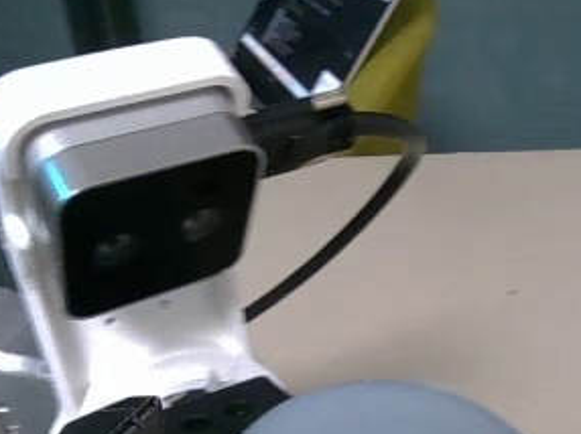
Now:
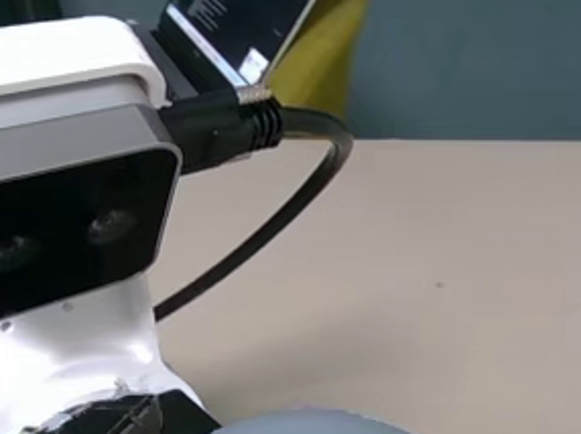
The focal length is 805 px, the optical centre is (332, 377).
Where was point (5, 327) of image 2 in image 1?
[109, 322]
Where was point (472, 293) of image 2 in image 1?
[547, 299]
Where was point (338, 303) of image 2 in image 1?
[414, 311]
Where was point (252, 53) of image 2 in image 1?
[325, 75]
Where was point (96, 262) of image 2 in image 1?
[189, 258]
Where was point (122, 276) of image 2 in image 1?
[212, 272]
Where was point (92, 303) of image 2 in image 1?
[186, 299]
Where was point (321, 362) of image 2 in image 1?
[399, 368]
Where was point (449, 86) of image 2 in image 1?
[520, 98]
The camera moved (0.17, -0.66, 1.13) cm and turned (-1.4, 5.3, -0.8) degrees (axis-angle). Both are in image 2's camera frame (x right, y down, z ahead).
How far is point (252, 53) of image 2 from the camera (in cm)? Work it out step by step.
Match in image 1: (325, 75)
Lens distortion: small
Without the rotation = (325, 75) rotated by (1.4, -5.3, 0.8) degrees = (254, 50)
Shift in y = 50 - 53 = -3 px, too small to triangulate
Depth ~ 52.2 cm
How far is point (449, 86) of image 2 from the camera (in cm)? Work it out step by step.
Match in image 1: (520, 98)
Lens distortion: small
Without the rotation = (520, 98) rotated by (1.4, -5.3, 0.8) degrees = (448, 83)
Shift in y = 83 - 86 = -3 px, too small to triangulate
Depth ~ 91.8 cm
